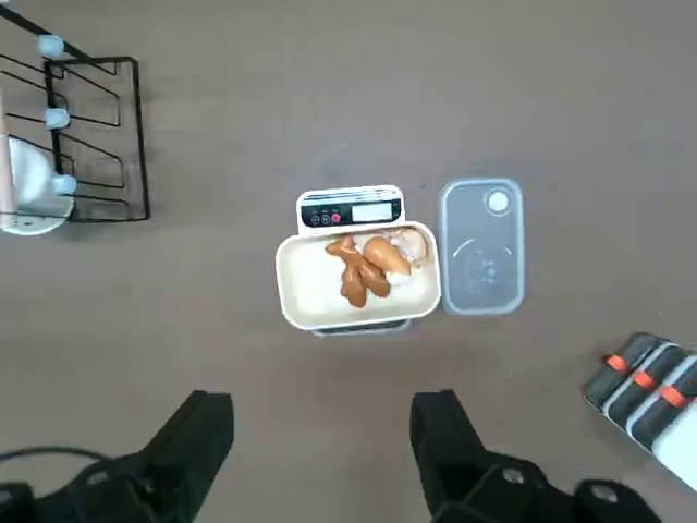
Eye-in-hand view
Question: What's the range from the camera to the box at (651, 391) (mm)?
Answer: 517

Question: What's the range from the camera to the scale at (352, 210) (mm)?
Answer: 583

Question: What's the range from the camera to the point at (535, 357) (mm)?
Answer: 612

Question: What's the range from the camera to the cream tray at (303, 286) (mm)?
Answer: 574

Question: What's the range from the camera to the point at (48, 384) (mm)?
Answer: 650

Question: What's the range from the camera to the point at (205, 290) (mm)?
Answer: 623

